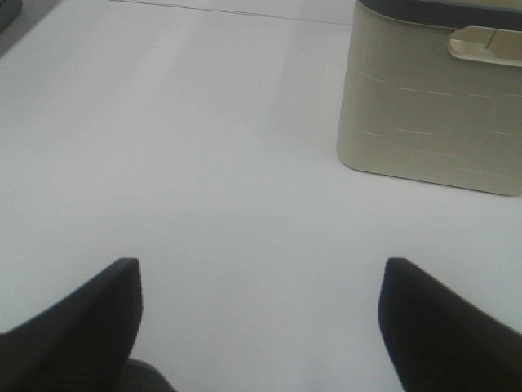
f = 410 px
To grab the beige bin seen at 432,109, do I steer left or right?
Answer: right
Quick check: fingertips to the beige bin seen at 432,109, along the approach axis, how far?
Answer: 26.5 cm
